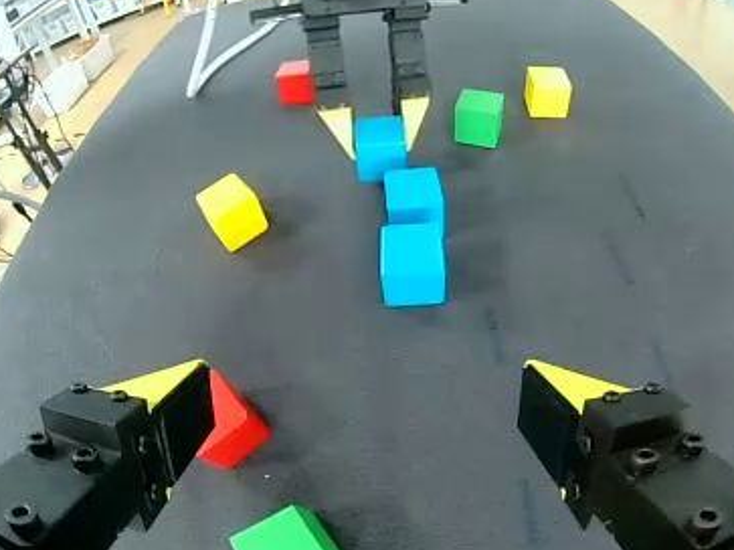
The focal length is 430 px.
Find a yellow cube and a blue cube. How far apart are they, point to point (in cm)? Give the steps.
Yellow cube: at (231, 207), depth ≈ 23.9 cm
Blue cube: at (411, 247), depth ≈ 20.3 cm
Gap in the image plane ≈ 10.3 cm
Depth gap = 23.9 - 20.3 = 3.6 cm
Straight-line distance = sqrt(gap in the image plane^2 + depth gap^2) = sqrt(10.3^2 + 3.6^2) = 10.9 cm
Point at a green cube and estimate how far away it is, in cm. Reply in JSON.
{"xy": [478, 112], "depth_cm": 28.0}
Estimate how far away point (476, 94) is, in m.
0.292
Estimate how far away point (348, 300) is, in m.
0.222
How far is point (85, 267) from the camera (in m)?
0.259
